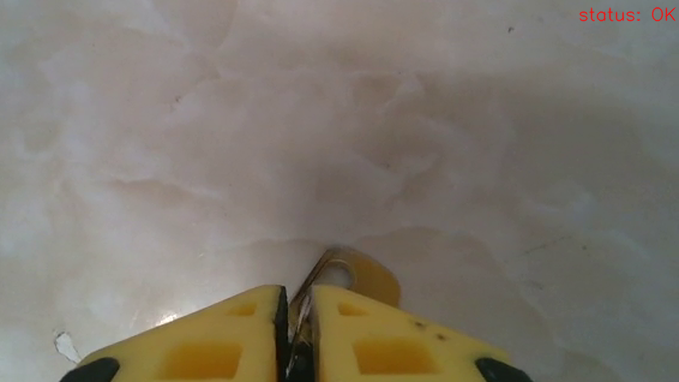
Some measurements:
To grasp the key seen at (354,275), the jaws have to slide right.
